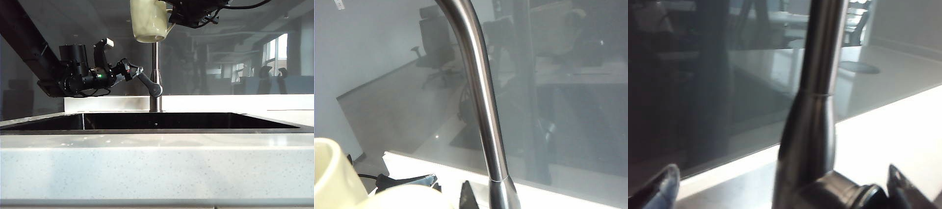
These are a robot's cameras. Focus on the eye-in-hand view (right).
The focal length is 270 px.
remaining stroke from the fingertips to the faucet @ x=819, y=74 (millimetres): 84
TCP lateral offset to the faucet @ x=819, y=74 (millimetres): right 17
